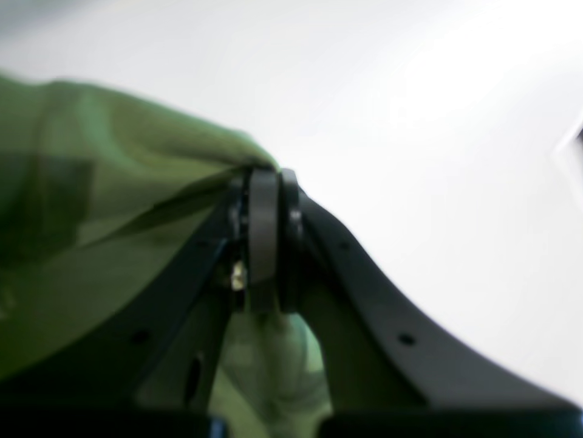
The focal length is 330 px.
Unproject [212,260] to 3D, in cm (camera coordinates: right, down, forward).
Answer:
(-1.8, 1.0, 7.5)

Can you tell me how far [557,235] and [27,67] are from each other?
19.64 inches

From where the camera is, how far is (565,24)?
0.387 metres

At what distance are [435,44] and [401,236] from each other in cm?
17.4

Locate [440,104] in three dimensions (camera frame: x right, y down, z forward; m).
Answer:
(0.133, -0.102, 0.307)

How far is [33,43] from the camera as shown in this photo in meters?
0.179

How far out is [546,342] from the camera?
14.82 inches

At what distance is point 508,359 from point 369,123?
0.922 feet

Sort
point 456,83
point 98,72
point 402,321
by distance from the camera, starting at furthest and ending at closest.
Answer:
point 456,83, point 98,72, point 402,321

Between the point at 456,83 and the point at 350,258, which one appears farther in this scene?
the point at 456,83

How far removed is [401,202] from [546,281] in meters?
0.216

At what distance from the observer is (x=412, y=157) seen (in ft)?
0.968

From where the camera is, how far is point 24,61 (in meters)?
0.180

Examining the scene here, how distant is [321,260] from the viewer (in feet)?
0.262

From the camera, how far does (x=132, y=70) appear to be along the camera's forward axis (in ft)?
0.669

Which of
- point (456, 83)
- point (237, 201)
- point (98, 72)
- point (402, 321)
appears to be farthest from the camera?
point (456, 83)

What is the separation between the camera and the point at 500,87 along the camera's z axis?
1.116 feet

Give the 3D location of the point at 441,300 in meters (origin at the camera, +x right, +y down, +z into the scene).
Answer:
(0.136, 0.074, 0.313)

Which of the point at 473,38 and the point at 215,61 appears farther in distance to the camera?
the point at 473,38

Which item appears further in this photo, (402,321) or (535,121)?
(535,121)

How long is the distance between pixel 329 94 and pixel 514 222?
0.239 meters

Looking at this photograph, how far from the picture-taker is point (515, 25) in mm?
352
